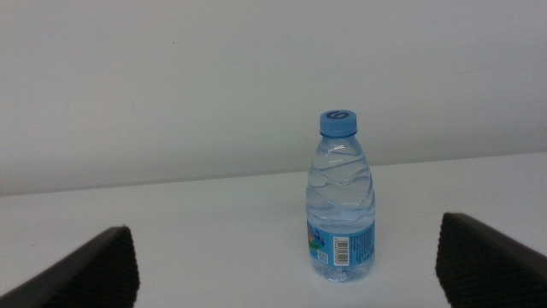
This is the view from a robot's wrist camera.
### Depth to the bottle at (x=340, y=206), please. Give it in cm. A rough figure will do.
approx. 33cm

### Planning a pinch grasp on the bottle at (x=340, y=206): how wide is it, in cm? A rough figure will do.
approx. 6cm

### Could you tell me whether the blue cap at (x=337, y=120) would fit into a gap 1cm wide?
no

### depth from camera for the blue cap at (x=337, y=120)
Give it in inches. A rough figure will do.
approx. 12in

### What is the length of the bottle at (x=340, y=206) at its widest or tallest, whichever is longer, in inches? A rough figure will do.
approx. 6in

